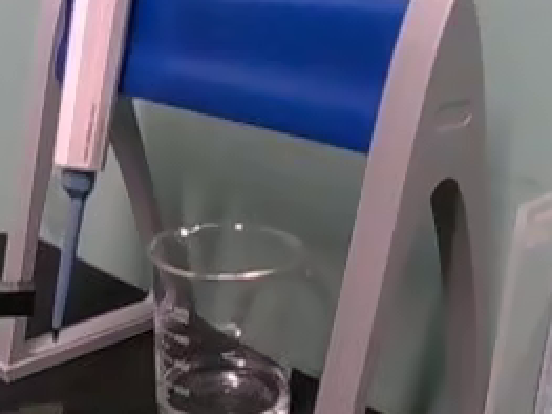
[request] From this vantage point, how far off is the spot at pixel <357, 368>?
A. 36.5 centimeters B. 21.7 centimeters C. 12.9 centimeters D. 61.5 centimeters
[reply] A
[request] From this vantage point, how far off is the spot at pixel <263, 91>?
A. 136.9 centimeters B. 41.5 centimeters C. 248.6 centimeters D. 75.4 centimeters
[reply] B
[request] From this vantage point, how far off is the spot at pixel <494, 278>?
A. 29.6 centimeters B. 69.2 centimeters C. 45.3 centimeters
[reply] C
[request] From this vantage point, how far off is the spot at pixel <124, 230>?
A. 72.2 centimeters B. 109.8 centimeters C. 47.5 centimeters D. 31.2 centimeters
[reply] A
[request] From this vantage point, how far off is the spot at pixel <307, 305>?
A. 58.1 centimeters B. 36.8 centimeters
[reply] A
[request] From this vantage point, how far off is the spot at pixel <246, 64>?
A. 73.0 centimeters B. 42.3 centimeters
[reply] B
